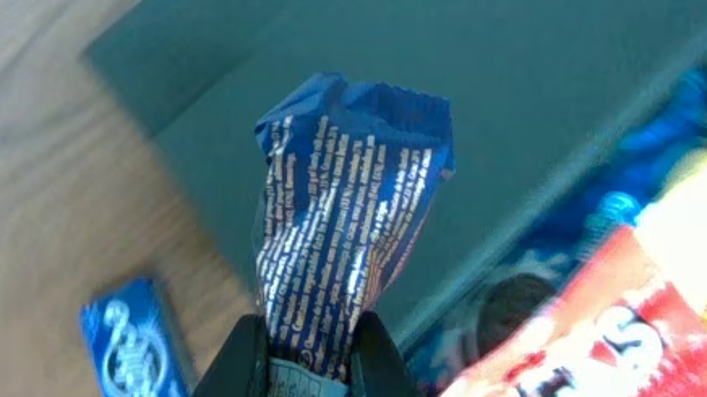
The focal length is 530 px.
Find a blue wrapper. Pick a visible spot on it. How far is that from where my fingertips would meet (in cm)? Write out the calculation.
Where the fingertips would meet: at (299, 342), depth ~ 9.5 cm
Blue wrapper: at (143, 371), depth ~ 23.3 cm
Forward = object depth - fingertip depth = 23.3 - 9.5 = 13.8 cm
Right of the fingertips ~ -7.1 cm
Down from the fingertips ~ 6.2 cm
Total distance = sqrt(forward**2 + right**2 + down**2) = sqrt(13.8**2 + (-7.1)**2 + 6.2**2) = 16.7 cm
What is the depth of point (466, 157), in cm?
19.3
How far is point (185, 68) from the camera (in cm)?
30.0
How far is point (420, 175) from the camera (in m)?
0.086
